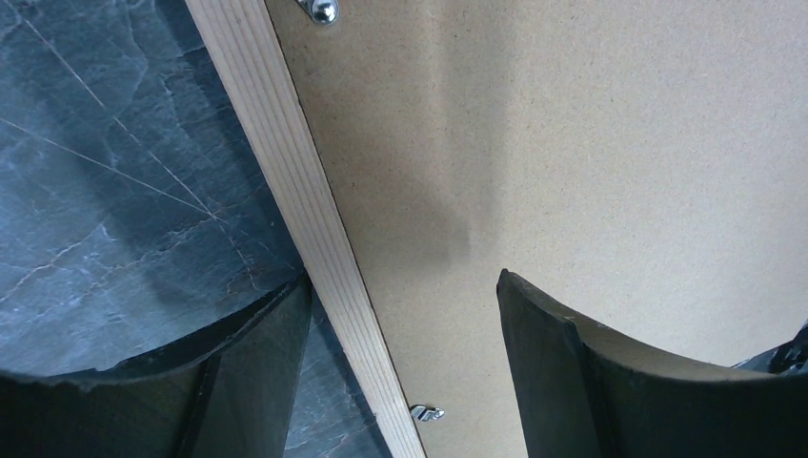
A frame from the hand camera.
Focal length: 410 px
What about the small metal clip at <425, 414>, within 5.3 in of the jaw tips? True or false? True
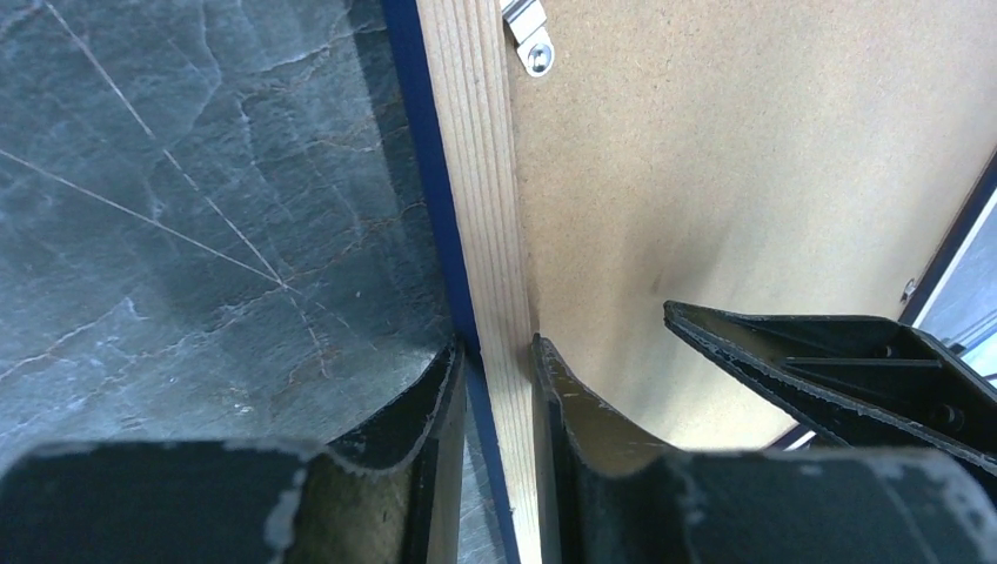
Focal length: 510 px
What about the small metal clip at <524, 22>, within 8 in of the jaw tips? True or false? True
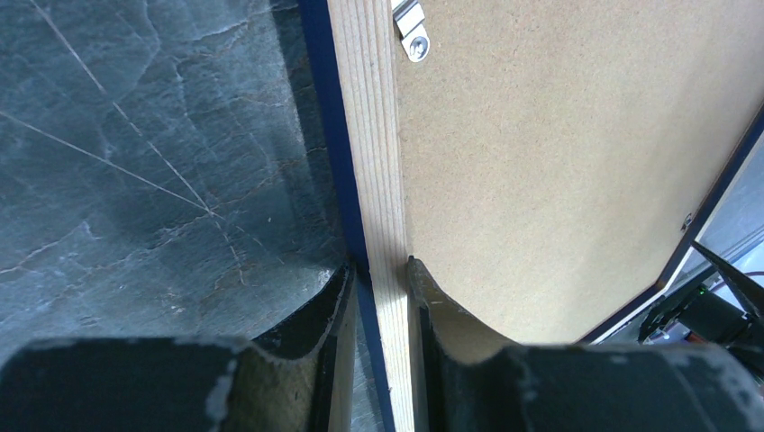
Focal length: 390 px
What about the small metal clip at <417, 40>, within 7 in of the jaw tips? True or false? True
